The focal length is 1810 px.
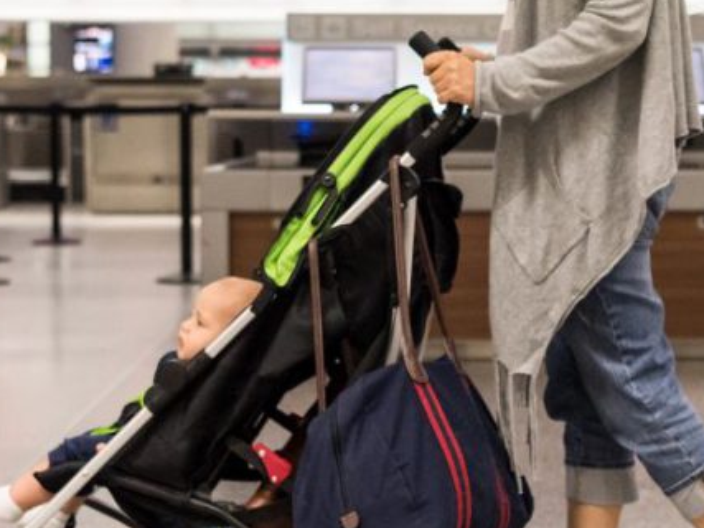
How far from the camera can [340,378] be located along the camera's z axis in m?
2.85

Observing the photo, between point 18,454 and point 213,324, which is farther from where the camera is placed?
point 18,454

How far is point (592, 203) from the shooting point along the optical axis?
255cm

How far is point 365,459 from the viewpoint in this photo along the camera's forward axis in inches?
99.1

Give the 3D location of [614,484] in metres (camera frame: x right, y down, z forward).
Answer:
(0.40, 0.34, 2.78)

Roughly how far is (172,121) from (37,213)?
65.5 inches

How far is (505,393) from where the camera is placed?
8.58ft

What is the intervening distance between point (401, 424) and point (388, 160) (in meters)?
0.39

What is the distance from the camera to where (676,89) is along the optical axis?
8.65 ft

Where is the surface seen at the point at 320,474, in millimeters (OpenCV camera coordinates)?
(-44, 294, 2536)

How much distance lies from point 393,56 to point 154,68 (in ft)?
32.0

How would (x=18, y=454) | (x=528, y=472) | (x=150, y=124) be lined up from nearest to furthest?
(x=528, y=472) → (x=18, y=454) → (x=150, y=124)

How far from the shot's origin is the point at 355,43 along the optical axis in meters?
7.03

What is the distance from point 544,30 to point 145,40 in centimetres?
1504

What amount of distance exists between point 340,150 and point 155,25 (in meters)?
15.0

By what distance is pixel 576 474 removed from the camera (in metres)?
2.79

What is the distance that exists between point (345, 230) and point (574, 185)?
13.6 inches

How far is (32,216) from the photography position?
1550 cm

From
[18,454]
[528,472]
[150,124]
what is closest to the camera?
[528,472]

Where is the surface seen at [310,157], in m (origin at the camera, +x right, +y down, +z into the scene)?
(-0.15, -0.39, 6.65)

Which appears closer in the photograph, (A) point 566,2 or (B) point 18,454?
(A) point 566,2

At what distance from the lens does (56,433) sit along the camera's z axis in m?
5.07

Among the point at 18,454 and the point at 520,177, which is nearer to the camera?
the point at 520,177
